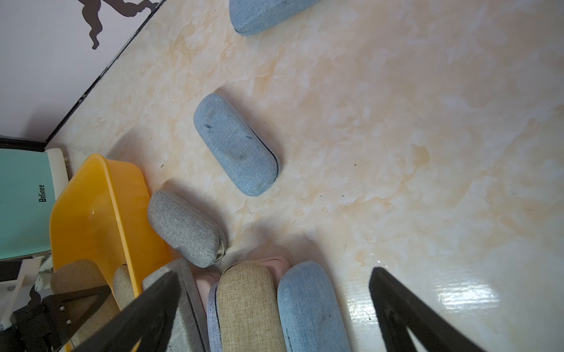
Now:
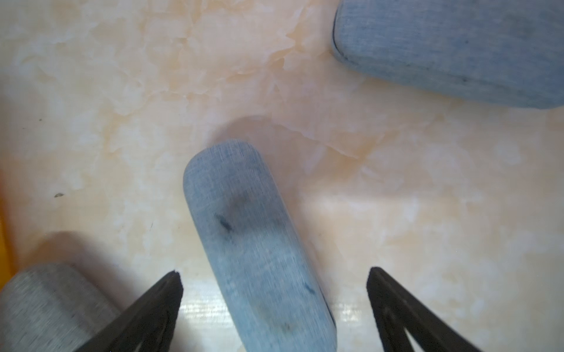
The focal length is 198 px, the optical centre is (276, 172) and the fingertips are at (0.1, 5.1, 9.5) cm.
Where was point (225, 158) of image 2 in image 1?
[204, 103]
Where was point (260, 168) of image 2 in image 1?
[218, 98]
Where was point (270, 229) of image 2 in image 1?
[226, 120]
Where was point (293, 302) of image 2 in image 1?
[242, 145]
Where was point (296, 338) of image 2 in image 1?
[247, 160]
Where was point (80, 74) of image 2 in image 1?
[159, 112]
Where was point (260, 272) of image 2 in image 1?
[226, 139]
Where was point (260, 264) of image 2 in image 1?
[225, 136]
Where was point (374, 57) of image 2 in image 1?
[247, 23]
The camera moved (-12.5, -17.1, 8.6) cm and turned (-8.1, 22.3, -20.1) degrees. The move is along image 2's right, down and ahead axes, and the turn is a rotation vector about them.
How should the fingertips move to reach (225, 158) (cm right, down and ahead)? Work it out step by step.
In image 1: (204, 103)
Lens distortion: small
Without the rotation = (204, 103) rotated by (8.1, -22.3, 20.1) degrees = (134, 4)
Disparity in y = 4 − 158 = -154 px
Pixels from centre = 4 − 172 = -168 px
Depth = (focal length × move down − pixels from centre × move ahead) ÷ disparity = (198 × (-17.1) − (-168) × 8.6) ÷ (-154) = (-3385.8 − (-1444.8)) ÷ (-154) = -1941 ÷ (-154) = 12.6 cm
Right of the camera = (x − centre x) × depth ÷ focal length = (225 − 276) × 12.6 ÷ 198 = -3.2 cm
Down from the camera = (y − centre y) × depth ÷ focal length = (158 − 172) × 12.6 ÷ 198 = -0.9 cm
Offset = (right, down, depth) − fingertips = (-3.2, -0.9, 12.6) − (0.1, 5.1, 9.5) = (-3.3, -6.0, 3.1) cm
Between the fingers? no
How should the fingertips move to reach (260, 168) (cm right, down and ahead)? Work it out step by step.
In image 1: (218, 98)
Lens distortion: small
Without the rotation = (218, 98) rotated by (8.1, -22.3, 20.1) degrees = (157, 9)
Disparity in y = 9 − 168 = -159 px
Pixels from centre = 9 − 172 = -163 px
Depth = (focal length × move down − pixels from centre × move ahead) ÷ disparity = (198 × (-17.1) − (-163) × 8.6) ÷ (-159) = (-3385.8 − (-1401.8)) ÷ (-159) = -1984 ÷ (-159) = 12.5 cm
Right of the camera = (x − centre x) × depth ÷ focal length = (260 − 276) × 12.5 ÷ 198 = -1.0 cm
Down from the camera = (y − centre y) × depth ÷ focal length = (168 − 172) × 12.5 ÷ 198 = -0.3 cm
Offset = (right, down, depth) − fingertips = (-1.0, -0.3, 12.5) − (0.1, 5.1, 9.5) = (-1.1, -5.4, 3.0) cm
Between the fingers? no
